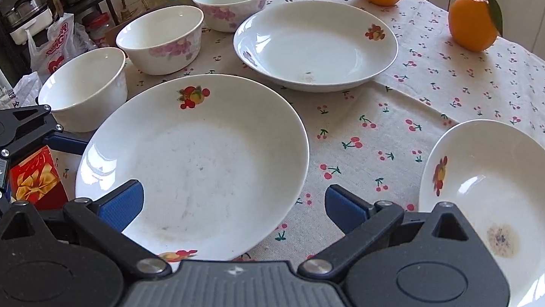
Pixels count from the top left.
Input: check: width of the shallow white bowl seen at (x=161, y=47) < 2 in?
a. No
b. Yes
Output: a.
Input: Compute the depth of the shallow white bowl seen at (x=161, y=47) in camera coordinates.
a. 18.4 in
b. 11.2 in
Output: b.
